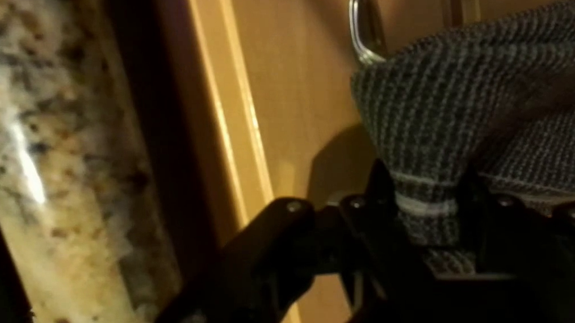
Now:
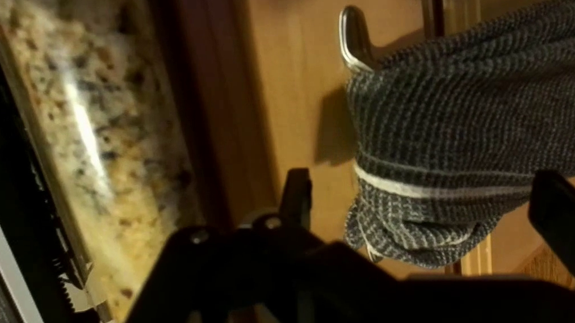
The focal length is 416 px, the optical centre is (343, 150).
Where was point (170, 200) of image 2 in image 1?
[119, 206]
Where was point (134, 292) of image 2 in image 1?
[73, 321]
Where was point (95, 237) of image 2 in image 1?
[22, 253]
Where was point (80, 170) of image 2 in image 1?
[1, 167]
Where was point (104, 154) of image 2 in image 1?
[31, 147]
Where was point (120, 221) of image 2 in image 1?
[52, 232]
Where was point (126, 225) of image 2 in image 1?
[60, 237]
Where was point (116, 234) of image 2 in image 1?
[47, 249]
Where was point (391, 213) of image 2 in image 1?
hidden
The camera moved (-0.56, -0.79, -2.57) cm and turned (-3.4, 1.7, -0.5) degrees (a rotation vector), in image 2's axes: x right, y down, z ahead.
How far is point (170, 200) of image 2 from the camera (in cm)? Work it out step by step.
In image 1: (119, 206)
Lens distortion: small
With the camera's turn undone = (119, 206) rotated by (3.4, -1.7, 0.5) degrees = (104, 180)
Disparity in x = 104 - 170 = -66 px
Pixels from centre = 104 - 343 = -239 px
Depth = (focal length * move right - pixels from centre * move ahead) / disparity = (416 * (-0.56) - (-239) * (-2.57)) / (-66) = (-232.96 - 614.23) / (-66) = -847.19 / (-66) = 12.8 cm
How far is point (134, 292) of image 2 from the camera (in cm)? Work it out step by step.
In image 1: (73, 321)
Lens distortion: small
With the camera's turn undone = (73, 321) rotated by (3.4, -1.7, 0.5) degrees = (60, 293)
Disparity in x = 60 - 134 = -74 px
Pixels from centre = 60 - 343 = -283 px
Depth = (focal length * move right - pixels from centre * move ahead) / disparity = (416 * (-0.56) - (-283) * (-2.57)) / (-74) = (-232.96 - 727.31) / (-74) = -960.27 / (-74) = 13.0 cm
